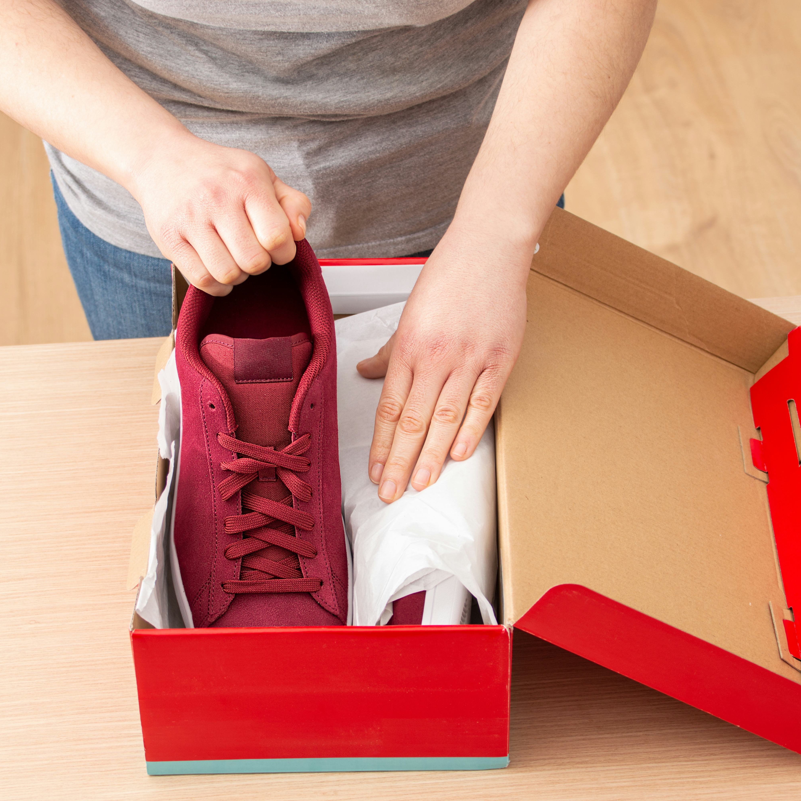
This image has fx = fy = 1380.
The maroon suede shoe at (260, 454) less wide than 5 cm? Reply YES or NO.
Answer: NO.
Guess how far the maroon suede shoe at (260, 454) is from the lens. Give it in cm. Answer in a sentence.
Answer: The depth is 87.3 cm.
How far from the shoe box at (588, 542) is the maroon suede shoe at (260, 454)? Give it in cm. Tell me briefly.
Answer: Around 21.1 cm.
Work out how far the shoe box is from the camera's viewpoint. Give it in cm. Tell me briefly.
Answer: Close to 81.8 cm.
